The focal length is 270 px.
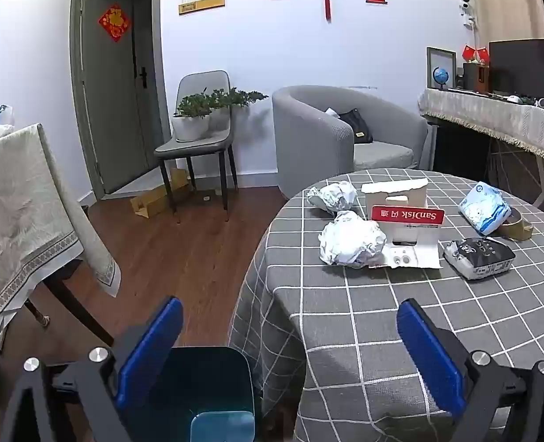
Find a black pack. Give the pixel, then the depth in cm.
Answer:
(478,257), 20.8 cm

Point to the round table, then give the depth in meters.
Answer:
(367, 320), 0.195 meters

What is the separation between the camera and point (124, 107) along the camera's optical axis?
2142 mm

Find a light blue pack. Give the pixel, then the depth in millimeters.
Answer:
(484, 206), 285 millimeters

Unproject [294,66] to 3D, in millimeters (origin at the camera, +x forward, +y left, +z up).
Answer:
(1492, -127, 961)

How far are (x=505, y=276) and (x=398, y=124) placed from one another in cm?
128.9

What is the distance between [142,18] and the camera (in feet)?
6.374

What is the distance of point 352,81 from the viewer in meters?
1.507

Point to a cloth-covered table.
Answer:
(3, 231)

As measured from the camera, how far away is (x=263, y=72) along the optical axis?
152.2 centimetres

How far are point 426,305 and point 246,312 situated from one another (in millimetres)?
256

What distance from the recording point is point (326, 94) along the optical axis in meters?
1.463

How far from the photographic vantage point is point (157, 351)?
8.0 cm

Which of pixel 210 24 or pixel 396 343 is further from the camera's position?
pixel 210 24

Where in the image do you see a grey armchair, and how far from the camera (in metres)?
(348, 138), 0.926 metres

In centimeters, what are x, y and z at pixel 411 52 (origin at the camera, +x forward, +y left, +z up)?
(135.5, -89.4, 111.6)

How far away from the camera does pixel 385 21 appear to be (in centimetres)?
127.6

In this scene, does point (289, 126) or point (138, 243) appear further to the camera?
point (138, 243)

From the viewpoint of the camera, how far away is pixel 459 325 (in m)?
0.170

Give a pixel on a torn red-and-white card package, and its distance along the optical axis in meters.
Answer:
(407,224), 0.249 meters

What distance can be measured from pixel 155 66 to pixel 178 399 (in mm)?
1873

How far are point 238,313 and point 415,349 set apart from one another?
0.341m

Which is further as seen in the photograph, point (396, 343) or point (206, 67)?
point (206, 67)
